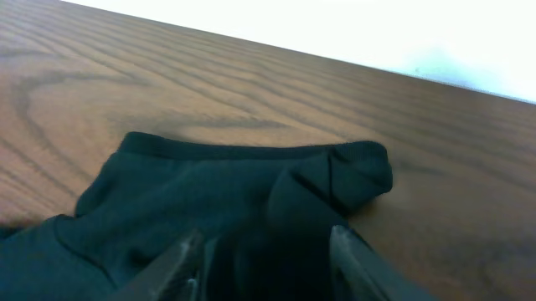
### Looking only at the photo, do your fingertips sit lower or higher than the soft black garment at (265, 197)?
lower

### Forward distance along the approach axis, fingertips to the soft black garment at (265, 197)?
3.8 cm

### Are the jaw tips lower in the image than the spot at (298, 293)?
no

